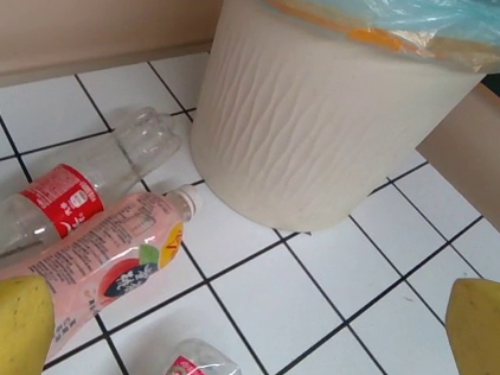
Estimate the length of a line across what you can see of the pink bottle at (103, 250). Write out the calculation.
Physical size ~ 6.5 cm
Opposite edges: (83, 225), (134, 288)
Size in the image = sqrt((134 - 83)**2 + (288 - 225)**2) = 81 px
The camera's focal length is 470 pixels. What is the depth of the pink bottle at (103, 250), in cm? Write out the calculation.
Distance from the camera = focal length * physical size / size in the image = 470 * 6.5 / 81 = 37.7 cm
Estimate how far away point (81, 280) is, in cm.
33.9
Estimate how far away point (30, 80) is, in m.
0.539
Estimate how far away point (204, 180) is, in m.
0.516
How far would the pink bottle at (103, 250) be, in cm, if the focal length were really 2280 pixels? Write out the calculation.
Distance from the camera = focal length * physical size / size in the image = 2280 * 6.5 / 81 = 183.0 cm
